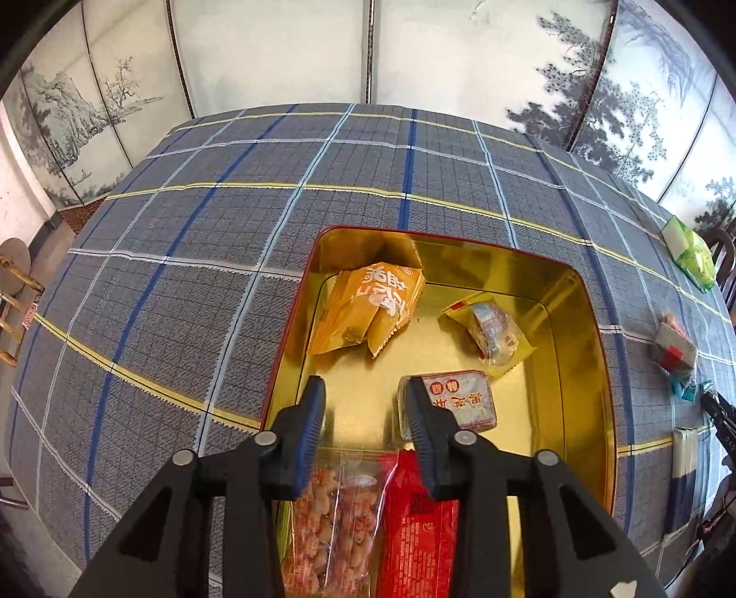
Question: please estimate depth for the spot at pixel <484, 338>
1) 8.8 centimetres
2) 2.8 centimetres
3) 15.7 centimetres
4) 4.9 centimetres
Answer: 3)

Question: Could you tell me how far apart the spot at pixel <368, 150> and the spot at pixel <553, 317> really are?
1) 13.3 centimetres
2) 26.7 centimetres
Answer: 2)

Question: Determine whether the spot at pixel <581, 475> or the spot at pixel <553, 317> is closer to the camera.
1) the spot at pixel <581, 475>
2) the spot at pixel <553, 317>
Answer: 1)

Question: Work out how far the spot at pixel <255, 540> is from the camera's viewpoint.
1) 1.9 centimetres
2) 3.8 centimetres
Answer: 2)

